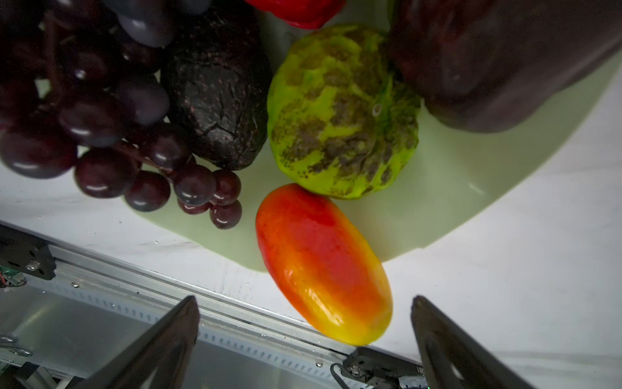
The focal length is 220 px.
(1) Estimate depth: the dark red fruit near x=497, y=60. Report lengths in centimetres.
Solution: Roughly 4.8 centimetres from the viewpoint.
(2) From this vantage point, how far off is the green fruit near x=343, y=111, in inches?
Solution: Approximately 3.1 inches.
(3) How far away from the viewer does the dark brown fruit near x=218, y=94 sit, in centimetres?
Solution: 9.3 centimetres or so.
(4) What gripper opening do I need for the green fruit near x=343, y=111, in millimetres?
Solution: 63 millimetres or so.
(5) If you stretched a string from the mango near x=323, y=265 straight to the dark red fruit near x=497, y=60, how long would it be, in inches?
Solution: Roughly 3.0 inches in a straight line.
